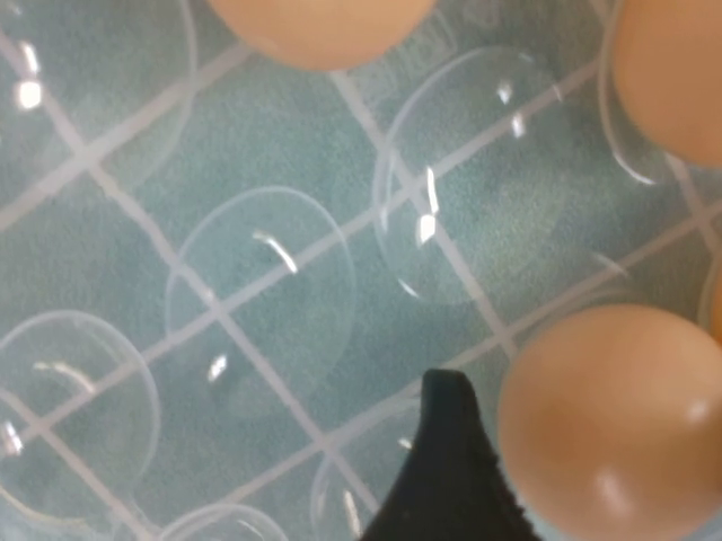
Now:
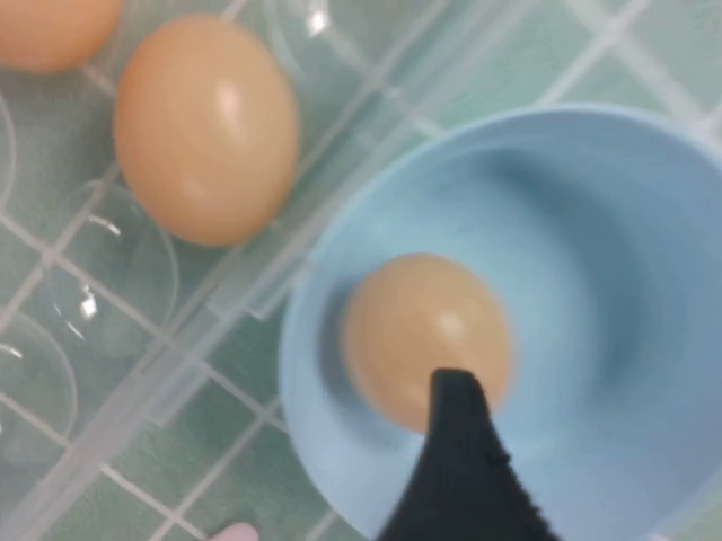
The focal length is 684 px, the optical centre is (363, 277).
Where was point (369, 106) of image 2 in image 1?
out of view
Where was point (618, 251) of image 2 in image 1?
out of view
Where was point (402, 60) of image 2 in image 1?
out of view
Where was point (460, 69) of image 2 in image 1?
out of view
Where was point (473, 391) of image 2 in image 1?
on the gripper
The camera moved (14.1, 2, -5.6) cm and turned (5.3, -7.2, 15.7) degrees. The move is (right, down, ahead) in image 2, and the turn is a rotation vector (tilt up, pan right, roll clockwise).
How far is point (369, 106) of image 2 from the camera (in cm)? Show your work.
Same point in image 1: out of view, so can't triangulate
Depth ≈ 20.4 cm
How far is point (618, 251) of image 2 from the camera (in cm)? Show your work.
Same point in image 1: out of view, so can't triangulate
Depth ≈ 20.3 cm
